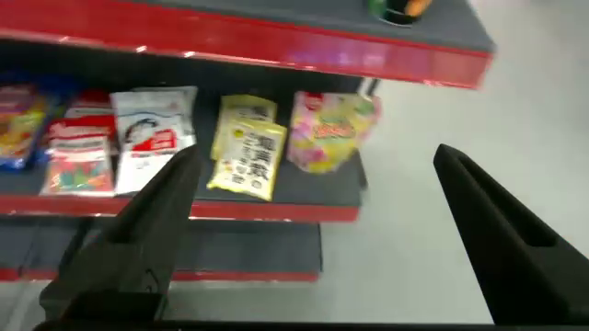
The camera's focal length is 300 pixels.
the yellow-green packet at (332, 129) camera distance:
60.3 cm.
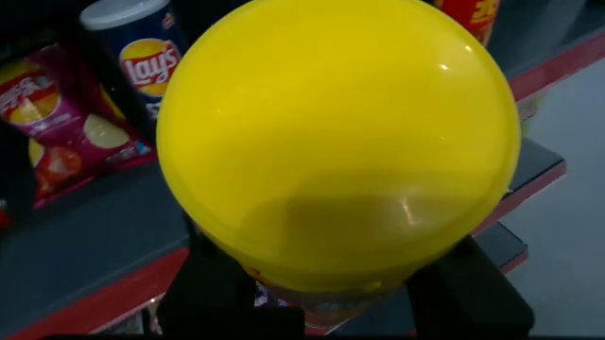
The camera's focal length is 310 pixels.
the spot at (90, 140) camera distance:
39.8 cm.
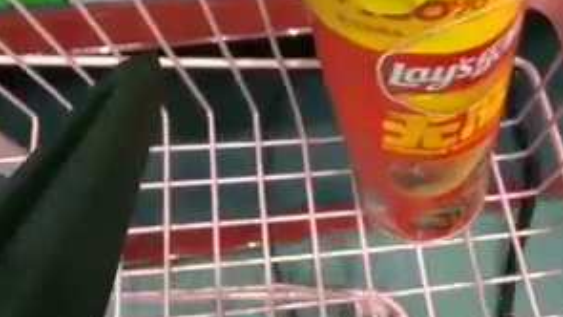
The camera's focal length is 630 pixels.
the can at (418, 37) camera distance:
15.3 cm.
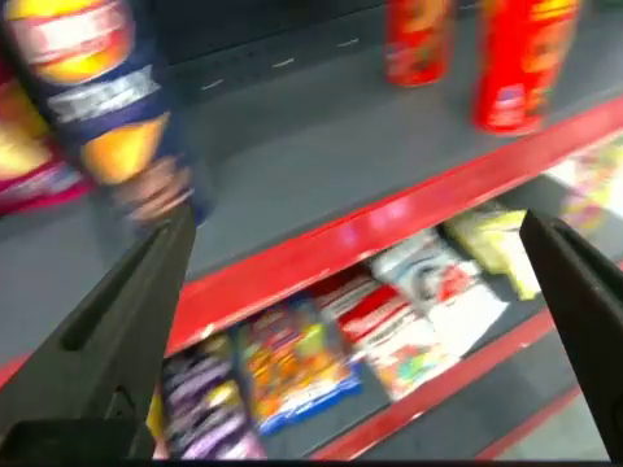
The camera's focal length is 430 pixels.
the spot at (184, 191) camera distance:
32.1 cm.
